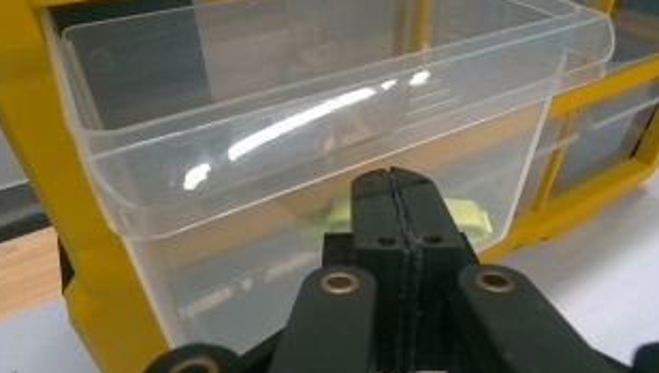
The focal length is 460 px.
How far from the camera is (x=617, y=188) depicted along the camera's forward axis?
0.339m

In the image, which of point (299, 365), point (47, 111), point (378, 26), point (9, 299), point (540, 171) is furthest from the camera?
point (9, 299)

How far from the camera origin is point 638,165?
35.5cm

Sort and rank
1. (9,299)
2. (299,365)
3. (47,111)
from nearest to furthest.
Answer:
(299,365) < (47,111) < (9,299)

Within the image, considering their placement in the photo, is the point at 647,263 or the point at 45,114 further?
the point at 647,263

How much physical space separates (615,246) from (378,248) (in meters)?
0.309

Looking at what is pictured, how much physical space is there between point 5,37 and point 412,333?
0.350 ft

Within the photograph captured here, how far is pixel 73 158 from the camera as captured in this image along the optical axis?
0.414 feet

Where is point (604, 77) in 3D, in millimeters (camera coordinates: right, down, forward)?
(159, -63, 262)

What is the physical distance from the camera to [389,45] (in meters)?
0.178

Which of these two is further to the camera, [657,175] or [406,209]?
[657,175]

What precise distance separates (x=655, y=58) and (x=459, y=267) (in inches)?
11.26

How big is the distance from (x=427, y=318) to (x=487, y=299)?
1.7 cm

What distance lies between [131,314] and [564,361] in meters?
0.146

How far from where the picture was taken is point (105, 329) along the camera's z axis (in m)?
0.160

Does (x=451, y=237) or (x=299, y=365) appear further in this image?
(x=451, y=237)

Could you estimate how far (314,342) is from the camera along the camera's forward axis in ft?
0.202

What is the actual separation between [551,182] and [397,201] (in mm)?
229

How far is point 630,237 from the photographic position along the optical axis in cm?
32.8

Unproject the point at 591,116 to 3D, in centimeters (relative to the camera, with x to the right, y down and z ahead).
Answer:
(15.3, -4.1, 26.6)

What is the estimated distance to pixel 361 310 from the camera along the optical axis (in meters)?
0.068

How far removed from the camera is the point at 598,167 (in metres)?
0.337

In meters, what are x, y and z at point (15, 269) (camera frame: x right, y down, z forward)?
(-0.227, 0.060, 0.339)
